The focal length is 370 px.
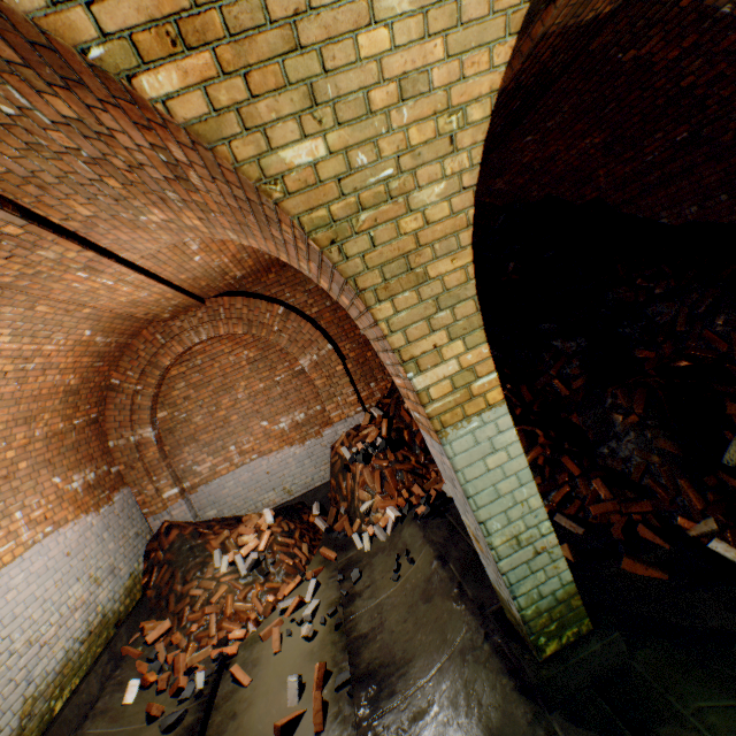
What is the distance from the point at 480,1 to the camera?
1533 mm

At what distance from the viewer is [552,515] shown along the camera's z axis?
14.0 feet

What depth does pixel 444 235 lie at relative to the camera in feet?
6.56

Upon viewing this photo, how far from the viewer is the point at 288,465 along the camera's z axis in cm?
759

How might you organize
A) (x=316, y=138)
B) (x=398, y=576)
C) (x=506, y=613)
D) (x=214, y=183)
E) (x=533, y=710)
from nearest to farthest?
(x=316, y=138) < (x=214, y=183) < (x=533, y=710) < (x=506, y=613) < (x=398, y=576)

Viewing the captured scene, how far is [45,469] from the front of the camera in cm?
506

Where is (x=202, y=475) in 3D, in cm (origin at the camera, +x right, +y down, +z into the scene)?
(-330, 215, 735)

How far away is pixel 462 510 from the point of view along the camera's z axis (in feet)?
8.36

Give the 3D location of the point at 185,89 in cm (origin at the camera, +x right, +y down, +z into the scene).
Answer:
(-67, -103, 136)

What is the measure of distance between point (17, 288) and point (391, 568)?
196 inches

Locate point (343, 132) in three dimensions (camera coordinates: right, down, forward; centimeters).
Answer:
(-11, -104, 163)

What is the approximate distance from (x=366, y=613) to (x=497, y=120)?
5.98 m

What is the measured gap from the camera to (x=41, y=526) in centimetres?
473

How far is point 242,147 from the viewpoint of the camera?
5.02ft

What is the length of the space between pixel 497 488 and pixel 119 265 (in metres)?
4.08

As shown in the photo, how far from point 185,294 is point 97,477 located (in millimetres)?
3376

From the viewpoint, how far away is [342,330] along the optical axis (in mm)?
7312

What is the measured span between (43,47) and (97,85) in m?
0.16

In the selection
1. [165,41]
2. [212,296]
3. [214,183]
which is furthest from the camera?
[212,296]

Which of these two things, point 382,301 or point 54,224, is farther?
point 54,224

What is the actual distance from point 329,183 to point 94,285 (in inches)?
141

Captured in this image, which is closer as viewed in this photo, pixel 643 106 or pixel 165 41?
pixel 165 41

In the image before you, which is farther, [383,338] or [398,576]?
[398,576]
